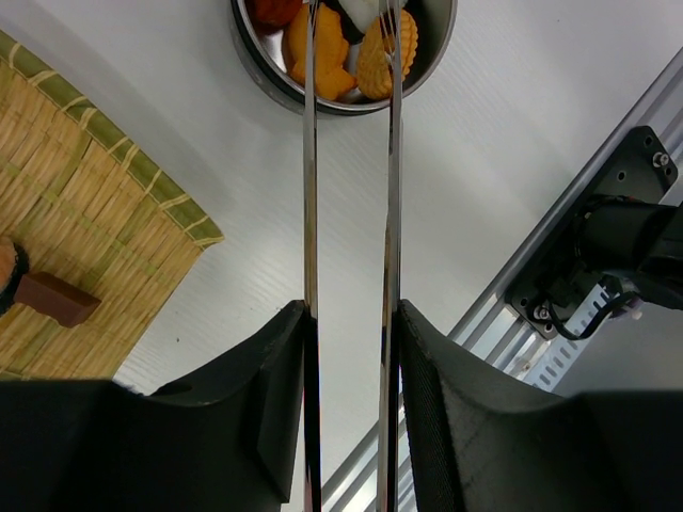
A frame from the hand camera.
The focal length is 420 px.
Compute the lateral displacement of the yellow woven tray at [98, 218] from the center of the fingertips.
Left 5.6 inches
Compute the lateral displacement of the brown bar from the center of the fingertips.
Left 6.3 inches
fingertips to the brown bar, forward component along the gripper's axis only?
1.7 inches
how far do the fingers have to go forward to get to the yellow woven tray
3.3 inches
